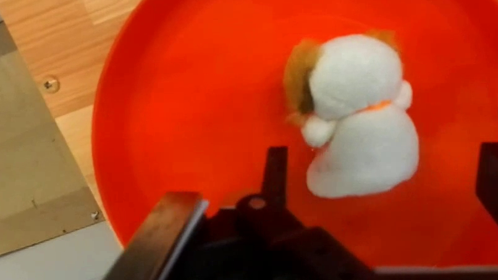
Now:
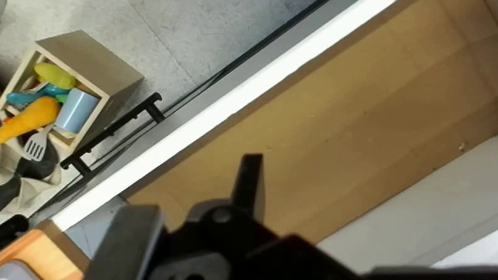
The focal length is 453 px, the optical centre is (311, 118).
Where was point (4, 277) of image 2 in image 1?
out of view
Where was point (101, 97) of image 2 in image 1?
out of view
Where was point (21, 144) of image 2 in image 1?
out of view
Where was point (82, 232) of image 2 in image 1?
out of view
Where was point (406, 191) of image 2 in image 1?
[26, 249]
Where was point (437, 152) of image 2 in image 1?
[65, 214]
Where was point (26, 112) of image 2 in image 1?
out of view
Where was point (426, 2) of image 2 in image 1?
hidden
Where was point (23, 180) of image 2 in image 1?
out of view
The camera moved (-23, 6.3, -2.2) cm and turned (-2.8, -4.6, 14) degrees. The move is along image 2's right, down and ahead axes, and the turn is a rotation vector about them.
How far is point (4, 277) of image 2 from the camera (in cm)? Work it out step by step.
In image 1: out of view, so can't triangulate
Estimated depth ≈ 28.4 cm
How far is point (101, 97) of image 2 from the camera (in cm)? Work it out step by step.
In image 1: out of view, so can't triangulate
Estimated depth ≈ 71.8 cm
